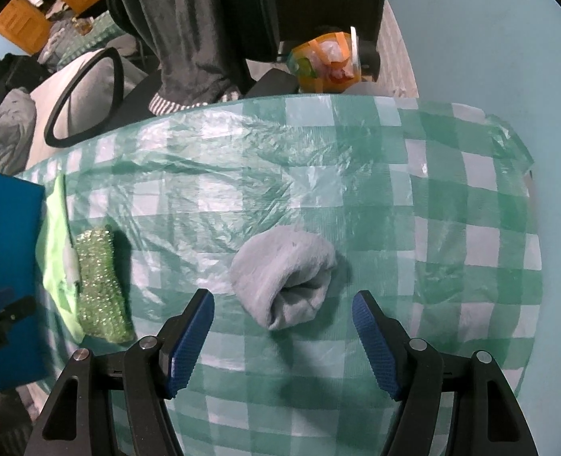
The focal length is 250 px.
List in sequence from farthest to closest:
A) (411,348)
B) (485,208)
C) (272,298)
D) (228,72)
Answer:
(228,72)
(485,208)
(272,298)
(411,348)

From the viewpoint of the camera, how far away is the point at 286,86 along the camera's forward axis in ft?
0.869

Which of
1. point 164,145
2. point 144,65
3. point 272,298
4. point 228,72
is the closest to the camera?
point 272,298

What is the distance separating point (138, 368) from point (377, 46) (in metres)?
1.076

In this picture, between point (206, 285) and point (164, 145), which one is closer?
point (206, 285)

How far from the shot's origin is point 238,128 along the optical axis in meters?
0.180

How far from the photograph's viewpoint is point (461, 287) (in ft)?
0.452

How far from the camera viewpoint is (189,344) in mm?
81

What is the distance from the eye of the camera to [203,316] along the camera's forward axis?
0.098 m

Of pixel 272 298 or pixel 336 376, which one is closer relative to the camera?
pixel 272 298

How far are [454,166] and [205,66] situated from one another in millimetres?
449

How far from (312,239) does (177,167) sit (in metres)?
0.128

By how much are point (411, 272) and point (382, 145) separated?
0.091m

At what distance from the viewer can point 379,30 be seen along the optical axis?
641 millimetres

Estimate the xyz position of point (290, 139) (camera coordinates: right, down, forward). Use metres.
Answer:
(0.007, -0.064, 0.172)

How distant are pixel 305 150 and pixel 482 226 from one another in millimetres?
146

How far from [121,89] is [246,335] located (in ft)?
2.313

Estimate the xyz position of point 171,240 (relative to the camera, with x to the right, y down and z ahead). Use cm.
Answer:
(-8.5, 0.9, 18.0)

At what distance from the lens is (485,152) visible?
0.468 ft

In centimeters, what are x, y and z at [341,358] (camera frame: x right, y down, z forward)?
(4.1, 8.8, 14.8)

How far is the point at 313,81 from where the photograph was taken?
60.7cm

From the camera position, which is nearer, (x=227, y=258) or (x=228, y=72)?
(x=227, y=258)

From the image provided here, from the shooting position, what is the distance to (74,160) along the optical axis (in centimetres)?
21.6
